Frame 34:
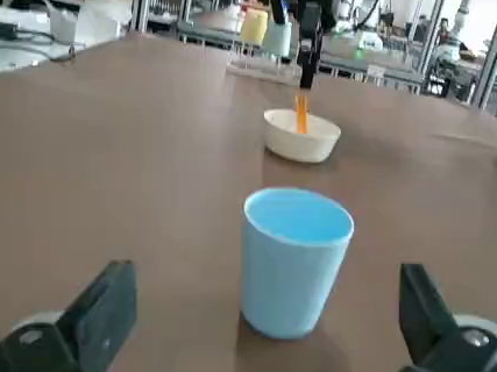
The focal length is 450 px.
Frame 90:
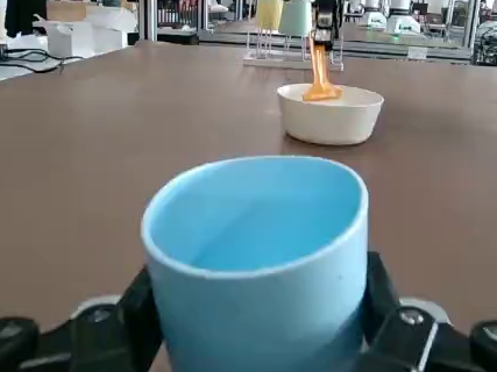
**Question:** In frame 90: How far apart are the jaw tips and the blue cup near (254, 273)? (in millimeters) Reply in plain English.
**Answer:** The blue cup near (254, 273) is 61mm away.

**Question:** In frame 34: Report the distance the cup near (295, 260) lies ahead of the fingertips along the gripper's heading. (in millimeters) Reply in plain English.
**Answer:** It's 124mm.

